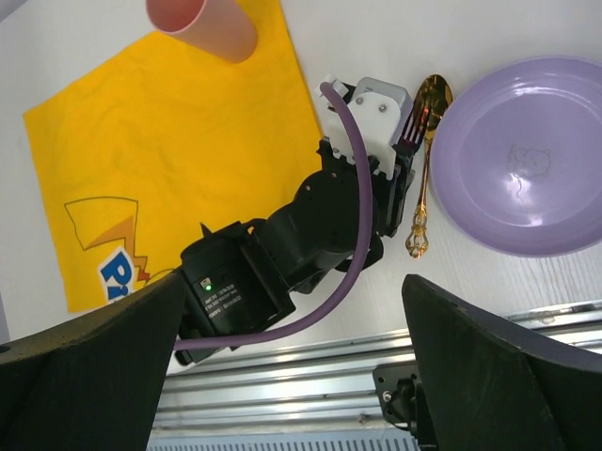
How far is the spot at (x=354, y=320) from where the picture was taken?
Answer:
Around 18.5in
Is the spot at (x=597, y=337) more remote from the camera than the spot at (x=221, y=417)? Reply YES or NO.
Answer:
NO
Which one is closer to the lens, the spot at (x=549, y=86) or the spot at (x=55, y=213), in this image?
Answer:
The spot at (x=549, y=86)
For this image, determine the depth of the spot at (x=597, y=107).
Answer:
Around 13.9in
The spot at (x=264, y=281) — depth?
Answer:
Around 10.5in
